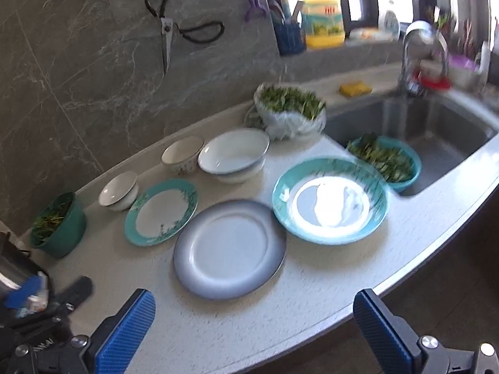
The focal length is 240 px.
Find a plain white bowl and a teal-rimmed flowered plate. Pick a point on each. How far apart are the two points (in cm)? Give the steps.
Plain white bowl: at (236, 150), depth ≈ 56.8 cm
Teal-rimmed flowered plate: at (166, 207), depth ≈ 52.0 cm
Offset in the image plane ≈ 21.2 cm
Depth offset = 56.8 − 52.0 = 4.8 cm
Total distance = √(offset in the image plane² + depth offset²) = √(21.2² + 4.8²) = 21.7 cm
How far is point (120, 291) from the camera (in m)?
0.412
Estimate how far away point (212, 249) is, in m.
0.417
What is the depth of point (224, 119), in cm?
63.8
